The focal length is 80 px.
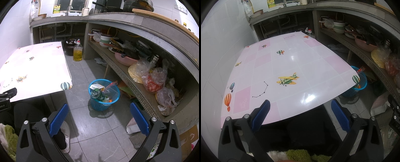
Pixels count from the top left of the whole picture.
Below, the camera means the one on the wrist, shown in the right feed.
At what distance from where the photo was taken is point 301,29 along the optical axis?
1.15m

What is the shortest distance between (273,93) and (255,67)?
189 mm

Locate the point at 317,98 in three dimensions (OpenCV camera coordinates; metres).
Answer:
(0.041, 0.047, 0.181)

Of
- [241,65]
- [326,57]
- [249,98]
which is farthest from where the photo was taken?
[241,65]

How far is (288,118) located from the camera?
0.16m

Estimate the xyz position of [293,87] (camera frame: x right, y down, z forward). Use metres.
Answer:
(-0.022, 0.021, 0.213)

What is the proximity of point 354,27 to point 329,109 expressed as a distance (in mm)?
1171

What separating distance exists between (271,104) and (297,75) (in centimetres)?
11.7

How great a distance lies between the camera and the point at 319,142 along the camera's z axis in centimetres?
13.0

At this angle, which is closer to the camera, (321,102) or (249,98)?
(321,102)

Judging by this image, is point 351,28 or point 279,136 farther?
point 351,28

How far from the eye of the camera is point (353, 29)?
18.72 inches

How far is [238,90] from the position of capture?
0.23 meters

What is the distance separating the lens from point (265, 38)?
137.6 cm

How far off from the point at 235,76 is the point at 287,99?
339 mm

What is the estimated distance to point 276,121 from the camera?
0.513ft

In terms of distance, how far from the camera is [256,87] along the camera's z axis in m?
0.23
